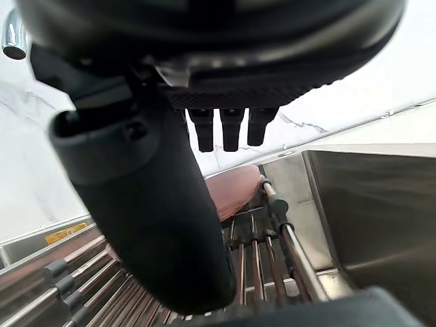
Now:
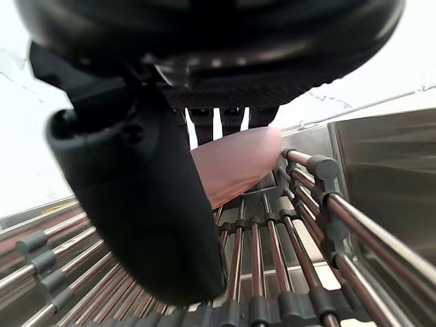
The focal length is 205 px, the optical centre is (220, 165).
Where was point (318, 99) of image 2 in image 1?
[298, 125]
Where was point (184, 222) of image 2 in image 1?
on the gripper
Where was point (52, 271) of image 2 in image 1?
[72, 292]
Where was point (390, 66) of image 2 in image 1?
[358, 95]
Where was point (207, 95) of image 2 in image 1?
on the gripper
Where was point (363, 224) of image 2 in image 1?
[292, 251]
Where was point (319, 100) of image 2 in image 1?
[298, 126]
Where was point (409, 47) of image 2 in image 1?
[373, 78]
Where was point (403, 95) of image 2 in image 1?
[371, 120]
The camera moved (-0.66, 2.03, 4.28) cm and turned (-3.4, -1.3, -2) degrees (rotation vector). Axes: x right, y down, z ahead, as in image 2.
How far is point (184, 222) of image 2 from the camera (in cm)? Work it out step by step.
Match in image 1: it moves with the camera, so can't triangulate
Depth by eye ≈ 6.3 cm
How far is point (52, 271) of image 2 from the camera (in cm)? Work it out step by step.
Match in image 1: (72, 292)
Lens distortion: small
Without the rotation = (72, 292) rotated by (3.4, 1.3, 2) degrees = (80, 269)
Disparity in x = 80 − 52 = 28 px
Pixels from centre = 80 − 220 = -140 px
Depth = (focal length × move right − pixels from centre × move ahead) ÷ disparity = (205 × (-0.66) − (-140) × 4.28) ÷ 28 = (-135.3 − (-599.2)) ÷ 28 = 463.9 ÷ 28 = 16.6 cm
